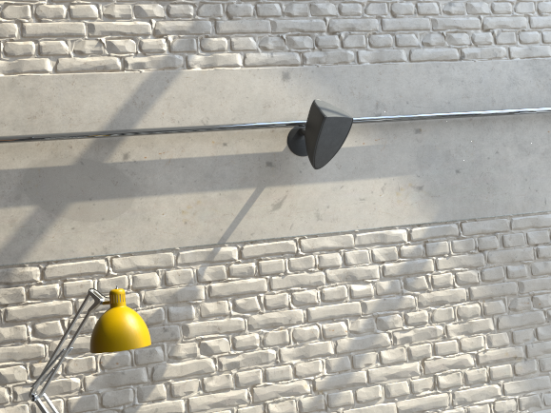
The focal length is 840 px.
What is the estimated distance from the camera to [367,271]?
3.89m

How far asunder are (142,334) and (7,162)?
1.11 metres

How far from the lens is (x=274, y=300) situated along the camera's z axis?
3777 millimetres

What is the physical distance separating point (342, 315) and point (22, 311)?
1350 millimetres

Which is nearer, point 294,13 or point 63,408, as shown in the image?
point 63,408

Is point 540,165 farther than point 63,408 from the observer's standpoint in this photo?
Yes

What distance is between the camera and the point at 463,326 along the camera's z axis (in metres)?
3.98

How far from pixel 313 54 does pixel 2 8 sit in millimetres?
1358

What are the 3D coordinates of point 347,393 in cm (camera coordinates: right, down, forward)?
(33, 83, 383)

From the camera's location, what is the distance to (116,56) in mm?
3693

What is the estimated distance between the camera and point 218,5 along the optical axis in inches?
150

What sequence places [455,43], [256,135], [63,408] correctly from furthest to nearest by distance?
1. [455,43]
2. [256,135]
3. [63,408]

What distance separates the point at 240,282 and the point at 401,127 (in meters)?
1.05

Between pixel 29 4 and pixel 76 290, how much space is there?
122cm

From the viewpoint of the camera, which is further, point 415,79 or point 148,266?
point 415,79

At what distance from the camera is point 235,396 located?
3.71 m

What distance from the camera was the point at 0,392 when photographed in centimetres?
351

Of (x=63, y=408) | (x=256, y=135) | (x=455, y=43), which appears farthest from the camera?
(x=455, y=43)

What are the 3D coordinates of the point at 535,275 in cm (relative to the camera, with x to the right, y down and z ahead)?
(128, 34, 409)

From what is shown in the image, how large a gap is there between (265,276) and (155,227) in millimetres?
523

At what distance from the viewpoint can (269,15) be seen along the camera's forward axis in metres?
3.86

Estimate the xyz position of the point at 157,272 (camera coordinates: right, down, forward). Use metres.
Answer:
(-0.50, 0.28, 3.68)

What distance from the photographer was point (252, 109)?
3.81 m
